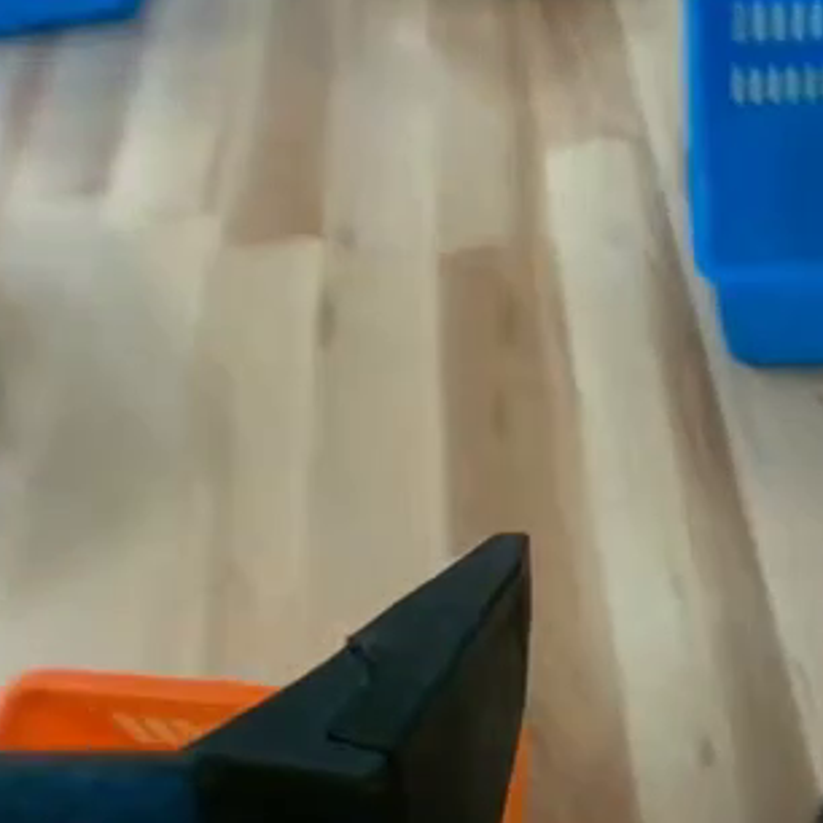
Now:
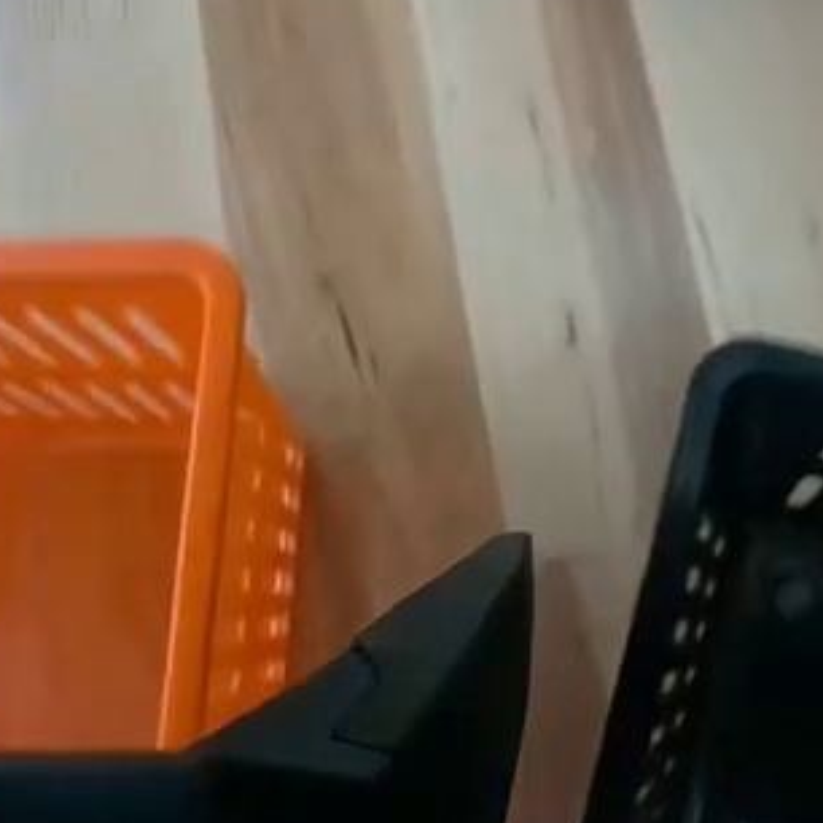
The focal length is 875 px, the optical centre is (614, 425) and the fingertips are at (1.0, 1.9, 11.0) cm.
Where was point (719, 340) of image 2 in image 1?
[819, 774]
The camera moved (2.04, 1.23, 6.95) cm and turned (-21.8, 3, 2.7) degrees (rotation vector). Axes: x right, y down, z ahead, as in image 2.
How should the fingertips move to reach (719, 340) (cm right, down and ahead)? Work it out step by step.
Same point in image 1: (819, 774)
Lens distortion: small
Corrected for the turn = (819, 774) rotated by (21.8, -3, -2.7) degrees = (766, 415)
Shift in y = 415 − 340 = 75 px
Pixels from centre = 415 − 425 = -10 px
Depth = (focal length × move down − pixels from centre × move ahead) ÷ shift = (875 × 1.23 − (-10) × 6.95) ÷ 75 = (1076.25 − (-69.5)) ÷ 75 = 1145.75 ÷ 75 = 15.3 cm
Right of the camera = (x − centre x) × depth ÷ focal length = (719 − 614) × 15.3 ÷ 875 = 1.8 cm
Down from the camera = (y − centre y) × depth ÷ focal length = (340 − 425) × 15.3 ÷ 875 = -1.5 cm
From the fingertips = (right, down, depth) − fingertips = (1.8, -1.5, 15.3) − (1.0, 1.9, 11.0) = (0.8, -3.4, 4.3) cm
Is that point where the fingertips would close? no
